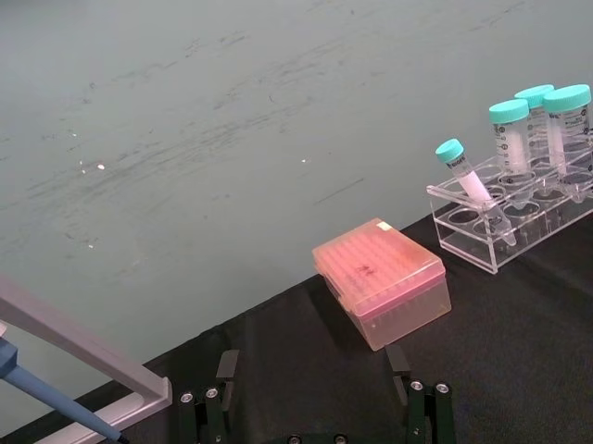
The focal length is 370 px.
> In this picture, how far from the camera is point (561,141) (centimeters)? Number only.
33.4
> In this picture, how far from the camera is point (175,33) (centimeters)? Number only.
56.3
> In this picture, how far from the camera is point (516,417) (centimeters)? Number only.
22.0
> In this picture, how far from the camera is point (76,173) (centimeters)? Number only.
57.7
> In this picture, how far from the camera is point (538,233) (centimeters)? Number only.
34.9
